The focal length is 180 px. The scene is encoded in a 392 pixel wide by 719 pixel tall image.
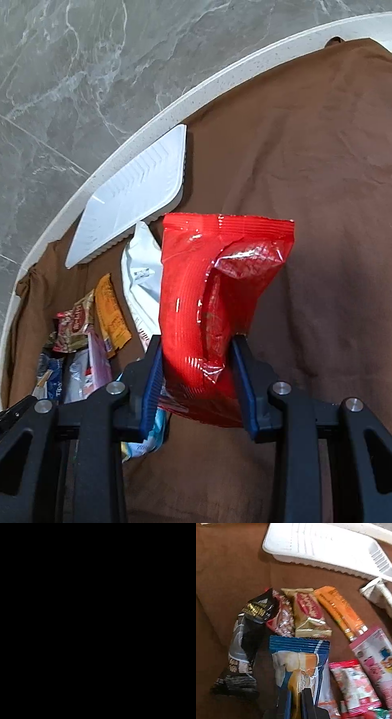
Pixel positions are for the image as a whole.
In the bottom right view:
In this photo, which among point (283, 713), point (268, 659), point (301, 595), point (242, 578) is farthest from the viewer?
point (242, 578)

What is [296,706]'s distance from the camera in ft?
0.357

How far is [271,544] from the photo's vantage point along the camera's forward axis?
1.019ft

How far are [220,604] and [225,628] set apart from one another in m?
0.042

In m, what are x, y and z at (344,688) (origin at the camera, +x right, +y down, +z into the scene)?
(0.057, 0.074, 0.181)

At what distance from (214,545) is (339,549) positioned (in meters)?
0.277

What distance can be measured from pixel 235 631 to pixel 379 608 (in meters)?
0.247

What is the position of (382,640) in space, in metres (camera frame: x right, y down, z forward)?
(0.110, 0.022, 0.202)

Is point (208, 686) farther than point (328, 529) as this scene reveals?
No

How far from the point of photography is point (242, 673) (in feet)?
0.488

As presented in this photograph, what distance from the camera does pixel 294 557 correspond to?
0.982ft

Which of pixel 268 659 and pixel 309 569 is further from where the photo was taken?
pixel 309 569

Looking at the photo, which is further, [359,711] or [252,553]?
[252,553]

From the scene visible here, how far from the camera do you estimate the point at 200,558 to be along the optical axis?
28.9cm

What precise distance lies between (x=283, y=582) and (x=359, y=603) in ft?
0.429

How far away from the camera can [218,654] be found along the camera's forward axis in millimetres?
192

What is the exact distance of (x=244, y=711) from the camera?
0.158 meters

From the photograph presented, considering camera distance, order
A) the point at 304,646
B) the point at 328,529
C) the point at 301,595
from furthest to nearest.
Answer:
the point at 328,529, the point at 301,595, the point at 304,646

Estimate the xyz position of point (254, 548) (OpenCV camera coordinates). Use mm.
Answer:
(-79, -147, 330)

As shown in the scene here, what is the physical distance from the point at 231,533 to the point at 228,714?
0.371m

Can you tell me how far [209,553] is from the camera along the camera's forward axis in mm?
302

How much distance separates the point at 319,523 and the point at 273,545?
17.9 cm

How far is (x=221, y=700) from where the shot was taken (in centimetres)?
16.0
